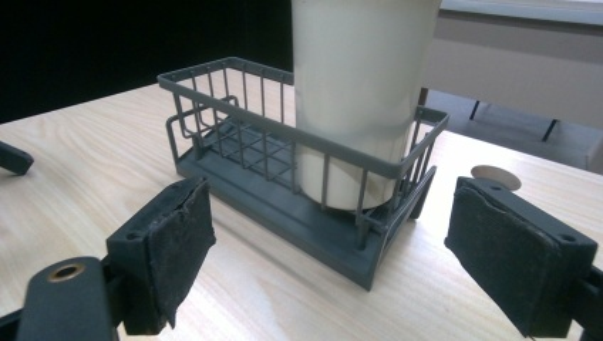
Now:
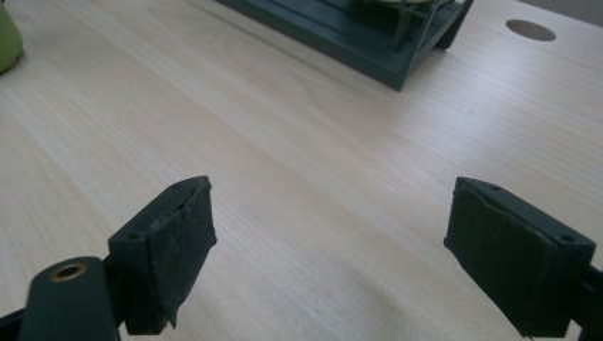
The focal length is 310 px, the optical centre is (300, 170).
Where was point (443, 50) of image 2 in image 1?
[412, 220]
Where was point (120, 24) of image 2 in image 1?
[97, 229]
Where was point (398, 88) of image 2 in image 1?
[368, 287]
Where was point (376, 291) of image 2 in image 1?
out of view
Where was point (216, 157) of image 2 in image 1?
out of view
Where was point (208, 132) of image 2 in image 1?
out of view
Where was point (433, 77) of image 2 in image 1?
[404, 262]
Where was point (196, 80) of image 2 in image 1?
hidden
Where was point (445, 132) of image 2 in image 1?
out of view
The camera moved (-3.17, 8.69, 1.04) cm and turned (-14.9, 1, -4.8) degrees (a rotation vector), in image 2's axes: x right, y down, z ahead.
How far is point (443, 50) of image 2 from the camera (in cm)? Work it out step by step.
In image 1: (412, 220)
Lens distortion: small
With the camera's turn undone = (412, 220) rotated by (14.9, -1, 4.8) degrees = (404, 148)
Parallax in y = 148 - 50 = 98 px
Pixels from centre = 148 - 170 = -22 px
Depth = (focal length * move down - pixels from centre * move ahead) / parallax = (310 * 8.69 - (-22) * 1.04) / 98 = (2693.9 - (-22.88)) / 98 = 2716.78 / 98 = 27.7 cm
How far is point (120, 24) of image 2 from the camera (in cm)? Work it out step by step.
In image 1: (97, 229)
Lens distortion: small
With the camera's turn undone = (97, 229) rotated by (14.9, -1, 4.8) degrees = (90, 131)
Parallax in y = 131 - 24 = 107 px
Pixels from centre = 131 - 170 = -39 px
Depth = (focal length * move down - pixels from centre * move ahead) / parallax = (310 * 8.69 - (-39) * 1.04) / 107 = (2693.9 - (-40.56)) / 107 = 2734.46 / 107 = 25.6 cm
